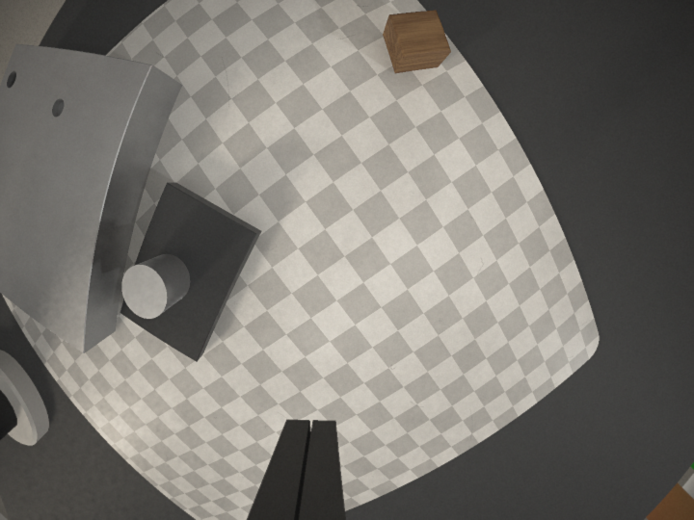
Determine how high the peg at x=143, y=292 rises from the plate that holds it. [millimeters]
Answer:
25
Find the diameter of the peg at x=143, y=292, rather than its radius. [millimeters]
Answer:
24
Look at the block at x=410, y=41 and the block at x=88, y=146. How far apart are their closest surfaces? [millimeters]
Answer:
105
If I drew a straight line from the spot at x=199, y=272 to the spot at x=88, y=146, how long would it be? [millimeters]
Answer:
83
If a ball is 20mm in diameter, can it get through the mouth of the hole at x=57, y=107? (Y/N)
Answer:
N
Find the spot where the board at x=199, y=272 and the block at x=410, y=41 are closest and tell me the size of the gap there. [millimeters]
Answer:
102
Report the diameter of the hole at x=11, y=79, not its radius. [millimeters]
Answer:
11
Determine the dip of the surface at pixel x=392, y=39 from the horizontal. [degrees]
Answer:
89
